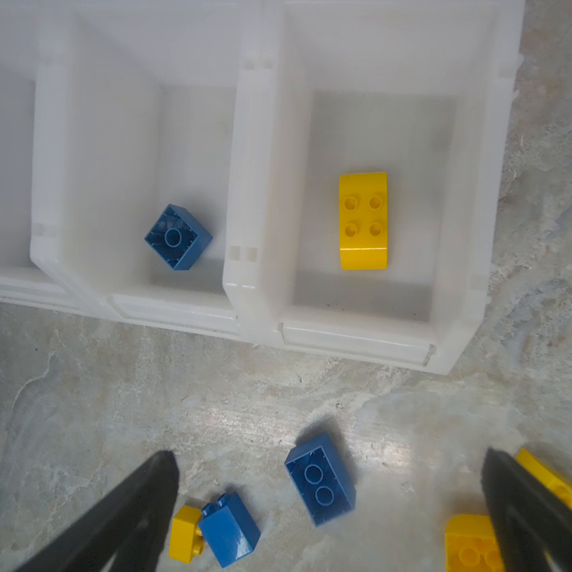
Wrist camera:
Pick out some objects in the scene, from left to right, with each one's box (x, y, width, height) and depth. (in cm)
1. white plastic bin: [31, 2, 221, 336], 22.4 cm
2. blue toy brick: [145, 204, 67, 66], 23.6 cm
3. blue toy brick: [199, 493, 61, 75], 24.6 cm
4. white plastic bin: [225, 0, 298, 372], 21.9 cm
5. blue toy brick: [285, 433, 71, 94], 23.0 cm
6. yellow toy brick: [339, 173, 49, 97], 21.0 cm
7. yellow toy brick: [445, 514, 59, 58], 21.2 cm

